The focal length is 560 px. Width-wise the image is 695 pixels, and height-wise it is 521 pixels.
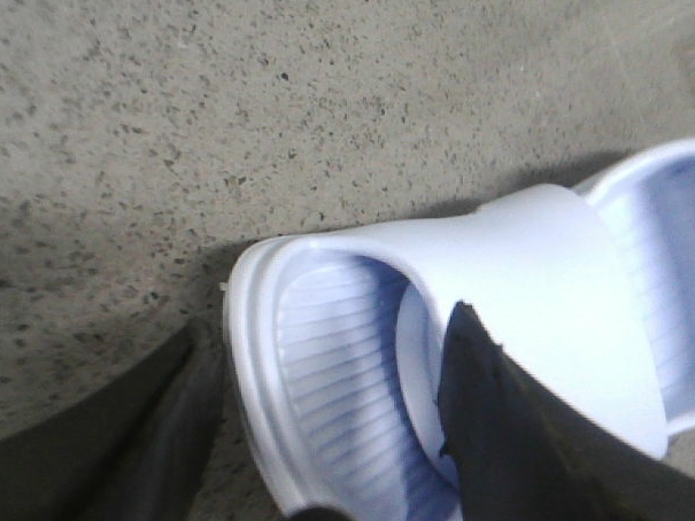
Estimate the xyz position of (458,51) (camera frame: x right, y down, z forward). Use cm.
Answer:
(5.3, -10.0, 26.6)

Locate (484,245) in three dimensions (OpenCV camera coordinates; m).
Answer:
(0.040, -0.005, 0.165)

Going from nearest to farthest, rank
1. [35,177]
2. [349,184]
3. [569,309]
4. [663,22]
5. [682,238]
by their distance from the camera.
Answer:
1. [35,177]
2. [569,309]
3. [349,184]
4. [682,238]
5. [663,22]

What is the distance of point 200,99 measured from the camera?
180mm

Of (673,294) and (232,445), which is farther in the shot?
(673,294)

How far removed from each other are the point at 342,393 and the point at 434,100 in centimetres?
14.4

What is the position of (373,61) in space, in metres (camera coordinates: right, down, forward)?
(0.011, -0.083, 0.231)

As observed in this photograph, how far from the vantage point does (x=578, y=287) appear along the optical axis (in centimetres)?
17.2

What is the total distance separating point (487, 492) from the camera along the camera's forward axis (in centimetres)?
9.9

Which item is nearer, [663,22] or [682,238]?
[682,238]

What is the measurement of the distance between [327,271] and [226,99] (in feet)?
0.229

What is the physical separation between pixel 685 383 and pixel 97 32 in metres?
0.259

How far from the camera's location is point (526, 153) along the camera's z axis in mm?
274

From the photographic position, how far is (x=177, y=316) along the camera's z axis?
0.520 feet

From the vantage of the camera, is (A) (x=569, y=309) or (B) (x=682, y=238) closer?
(A) (x=569, y=309)

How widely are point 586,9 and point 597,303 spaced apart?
10.36 inches

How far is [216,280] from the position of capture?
16.7 cm

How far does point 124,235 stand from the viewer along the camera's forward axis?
0.156m

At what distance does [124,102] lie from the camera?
0.543 feet

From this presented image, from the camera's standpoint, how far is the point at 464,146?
0.816 feet

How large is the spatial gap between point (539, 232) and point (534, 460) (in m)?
0.108

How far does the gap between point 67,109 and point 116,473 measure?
11.8cm

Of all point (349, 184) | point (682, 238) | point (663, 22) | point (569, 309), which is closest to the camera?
point (569, 309)
